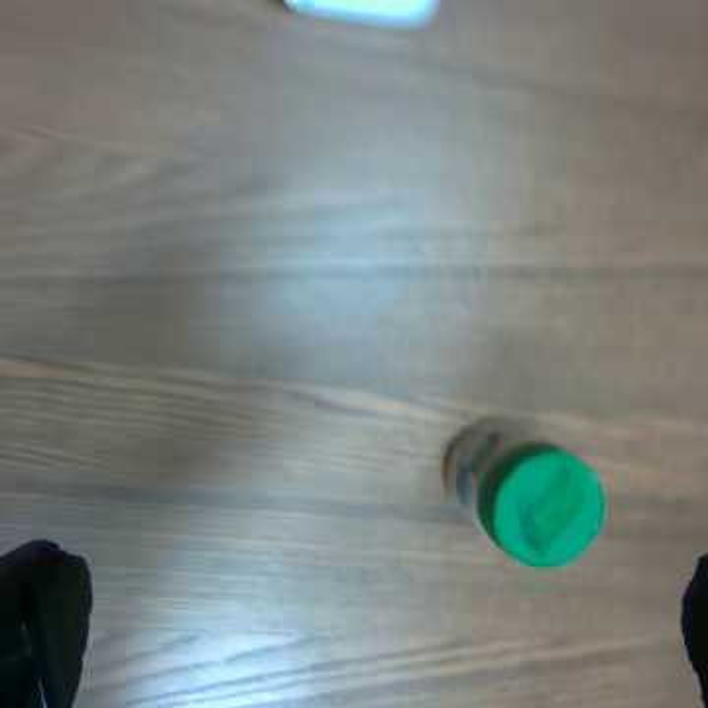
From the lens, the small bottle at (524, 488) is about 34.2 centimeters away.
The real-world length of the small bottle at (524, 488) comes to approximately 10.1 centimeters.
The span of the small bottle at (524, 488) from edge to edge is 6.2 centimeters.
